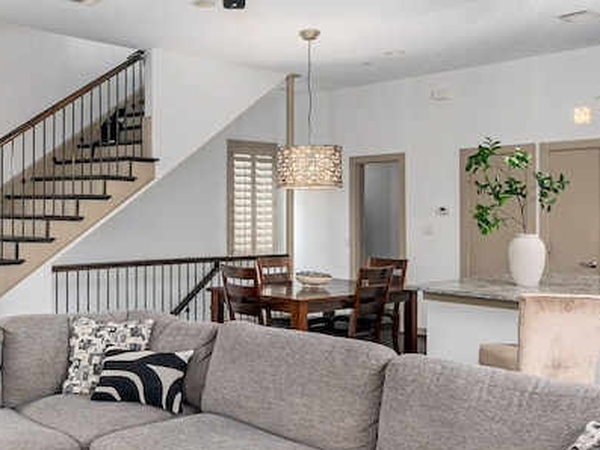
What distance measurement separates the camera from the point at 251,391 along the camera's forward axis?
11.0 ft

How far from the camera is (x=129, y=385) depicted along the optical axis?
11.6ft

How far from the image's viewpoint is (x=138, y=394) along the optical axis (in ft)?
11.6

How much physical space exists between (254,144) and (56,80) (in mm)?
2816

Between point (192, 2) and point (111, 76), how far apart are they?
5.49 ft

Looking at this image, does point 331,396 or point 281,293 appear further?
point 281,293

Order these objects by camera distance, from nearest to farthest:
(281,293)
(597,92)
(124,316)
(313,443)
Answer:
(313,443) < (124,316) < (281,293) < (597,92)

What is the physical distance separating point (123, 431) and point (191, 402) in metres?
0.52

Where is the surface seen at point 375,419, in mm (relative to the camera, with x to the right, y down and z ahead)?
(265, 745, 2990)

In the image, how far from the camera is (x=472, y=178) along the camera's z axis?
7.91 metres

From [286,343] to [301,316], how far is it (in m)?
2.06

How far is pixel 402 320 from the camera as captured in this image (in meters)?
7.15

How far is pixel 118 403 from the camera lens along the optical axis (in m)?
3.53

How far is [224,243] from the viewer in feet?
29.7

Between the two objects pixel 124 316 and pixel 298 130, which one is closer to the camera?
pixel 124 316

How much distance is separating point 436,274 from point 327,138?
2204 mm

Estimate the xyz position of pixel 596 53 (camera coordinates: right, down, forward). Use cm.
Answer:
(260, -157, 722)

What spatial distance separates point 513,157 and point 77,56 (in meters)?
4.72

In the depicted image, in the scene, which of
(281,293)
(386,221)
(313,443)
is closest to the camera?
(313,443)

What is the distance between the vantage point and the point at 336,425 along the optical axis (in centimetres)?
303

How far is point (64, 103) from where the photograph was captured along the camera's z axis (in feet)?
19.8

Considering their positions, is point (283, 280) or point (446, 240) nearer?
point (283, 280)

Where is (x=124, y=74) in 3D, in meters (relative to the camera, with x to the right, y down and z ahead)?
(-1.90, -1.62, 7.68)
